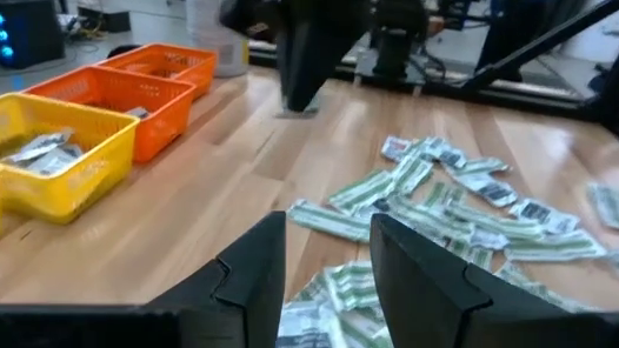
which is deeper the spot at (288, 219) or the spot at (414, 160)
The spot at (414, 160)

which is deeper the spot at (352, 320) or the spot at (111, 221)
The spot at (111, 221)

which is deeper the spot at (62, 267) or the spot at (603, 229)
The spot at (603, 229)

